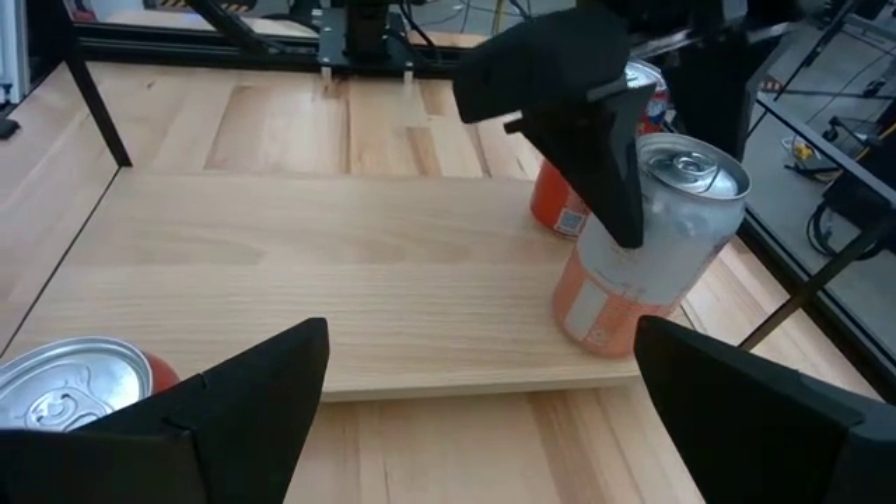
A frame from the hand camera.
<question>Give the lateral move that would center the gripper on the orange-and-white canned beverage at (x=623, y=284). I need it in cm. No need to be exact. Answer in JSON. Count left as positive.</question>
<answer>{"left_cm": -9}</answer>
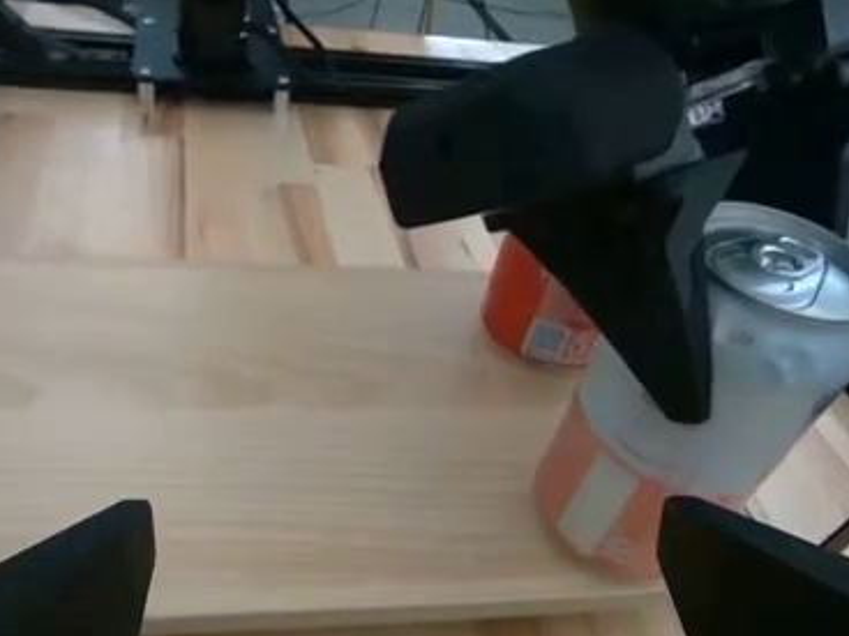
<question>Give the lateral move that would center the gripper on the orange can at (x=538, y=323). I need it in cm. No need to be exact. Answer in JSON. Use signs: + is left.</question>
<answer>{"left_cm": -7}</answer>
